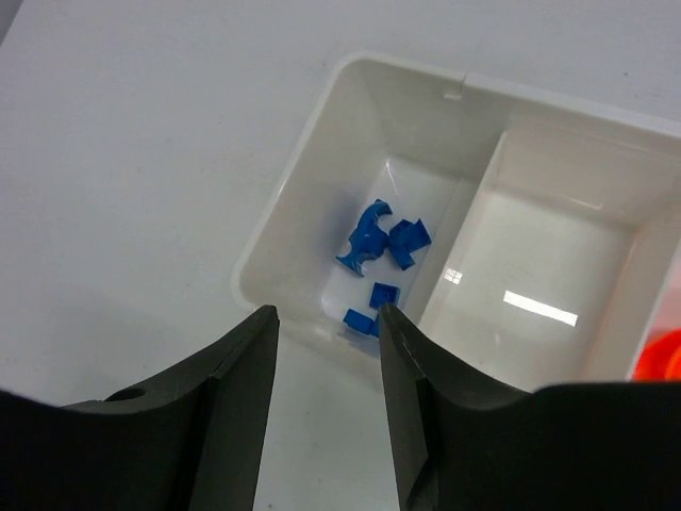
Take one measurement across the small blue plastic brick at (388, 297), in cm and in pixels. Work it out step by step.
Actual size ≈ 1.7 cm
Edge pixels: (372, 294), (398, 300)
Apparent size = √((398 − 372)² + (300 − 294)²) = 27 px
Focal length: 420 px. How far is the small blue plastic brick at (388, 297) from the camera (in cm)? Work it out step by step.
Depth = focal length × actual size / apparent size = 420 × 1.7 / 27 = 26.4 cm
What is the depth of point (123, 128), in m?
0.372
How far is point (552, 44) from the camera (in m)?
0.282
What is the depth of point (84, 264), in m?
0.351
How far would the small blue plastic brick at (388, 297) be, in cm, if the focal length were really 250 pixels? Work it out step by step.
Depth = focal length × actual size / apparent size = 250 × 1.7 / 27 = 15.7 cm
